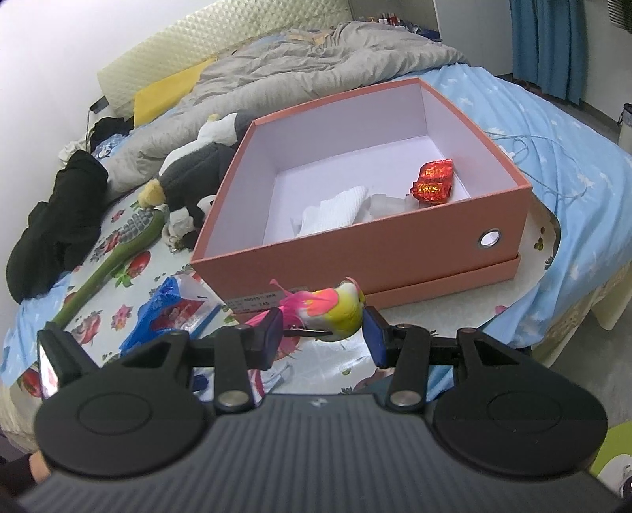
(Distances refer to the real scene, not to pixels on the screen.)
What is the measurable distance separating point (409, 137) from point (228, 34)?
1.731 metres

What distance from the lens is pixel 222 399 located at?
0.061 meters

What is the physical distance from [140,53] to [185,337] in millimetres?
2205

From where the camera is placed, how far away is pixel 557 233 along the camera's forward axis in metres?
0.219

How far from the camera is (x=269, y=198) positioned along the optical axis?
485mm

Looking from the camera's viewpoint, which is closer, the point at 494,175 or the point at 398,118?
the point at 494,175

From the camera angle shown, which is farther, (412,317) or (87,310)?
(87,310)

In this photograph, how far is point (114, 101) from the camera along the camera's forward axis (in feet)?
5.059

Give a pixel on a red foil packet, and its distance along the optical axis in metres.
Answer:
[433, 183], 0.365 metres

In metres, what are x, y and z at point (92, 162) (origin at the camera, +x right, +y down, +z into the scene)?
(-0.673, -0.247, 0.648)

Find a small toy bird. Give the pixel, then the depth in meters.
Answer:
(336, 309), 0.149 meters

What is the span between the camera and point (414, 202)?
36.7 cm

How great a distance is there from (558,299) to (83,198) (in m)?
1.027

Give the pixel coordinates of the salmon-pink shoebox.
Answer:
(355, 248)

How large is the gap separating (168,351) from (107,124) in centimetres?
221.0

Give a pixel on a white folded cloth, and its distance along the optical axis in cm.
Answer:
[336, 206], 38.7 cm

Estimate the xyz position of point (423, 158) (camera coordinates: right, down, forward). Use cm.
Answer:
(17.0, -14.5, 45.0)

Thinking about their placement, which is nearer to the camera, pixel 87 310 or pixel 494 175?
pixel 494 175

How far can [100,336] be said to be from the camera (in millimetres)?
392

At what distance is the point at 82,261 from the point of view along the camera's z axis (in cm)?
59.4

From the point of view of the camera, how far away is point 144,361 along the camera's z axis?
76 millimetres
